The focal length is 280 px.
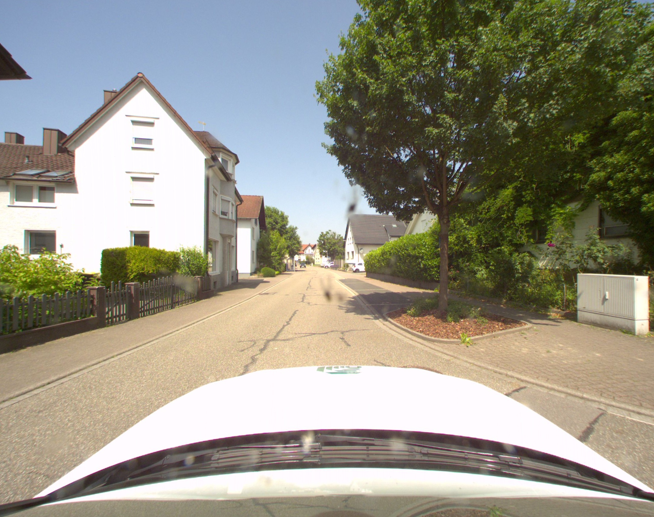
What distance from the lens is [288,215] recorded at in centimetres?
5304

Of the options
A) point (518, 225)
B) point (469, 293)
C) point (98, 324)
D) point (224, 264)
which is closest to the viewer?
point (98, 324)

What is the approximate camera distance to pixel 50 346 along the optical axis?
5355 millimetres

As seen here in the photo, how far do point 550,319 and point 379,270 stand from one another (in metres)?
16.6

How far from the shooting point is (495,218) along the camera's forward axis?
11.8 m

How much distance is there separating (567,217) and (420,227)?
59.1 ft

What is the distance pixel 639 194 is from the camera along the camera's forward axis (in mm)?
6926

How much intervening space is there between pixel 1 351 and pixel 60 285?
1.76m

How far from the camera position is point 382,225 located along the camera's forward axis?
4682 centimetres

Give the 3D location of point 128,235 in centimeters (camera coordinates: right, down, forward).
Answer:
(-900, -102, 1286)

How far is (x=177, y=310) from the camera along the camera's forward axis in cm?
929

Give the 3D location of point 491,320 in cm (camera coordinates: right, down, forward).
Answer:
(383, 143, 628)

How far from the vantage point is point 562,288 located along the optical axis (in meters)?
7.44

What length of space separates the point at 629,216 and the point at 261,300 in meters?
12.5

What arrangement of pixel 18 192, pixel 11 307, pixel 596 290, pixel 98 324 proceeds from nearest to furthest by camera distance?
pixel 11 307 → pixel 596 290 → pixel 98 324 → pixel 18 192

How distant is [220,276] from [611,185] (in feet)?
56.1

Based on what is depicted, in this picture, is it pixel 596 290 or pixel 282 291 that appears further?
pixel 282 291

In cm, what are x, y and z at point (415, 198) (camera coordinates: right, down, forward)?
(248, -164, 764)

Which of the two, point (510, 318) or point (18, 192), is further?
point (18, 192)

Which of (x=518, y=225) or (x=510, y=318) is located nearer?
(x=510, y=318)

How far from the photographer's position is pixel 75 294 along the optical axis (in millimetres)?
6210

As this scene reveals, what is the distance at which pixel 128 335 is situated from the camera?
20.1ft

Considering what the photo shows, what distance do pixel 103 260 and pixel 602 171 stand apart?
18.8m
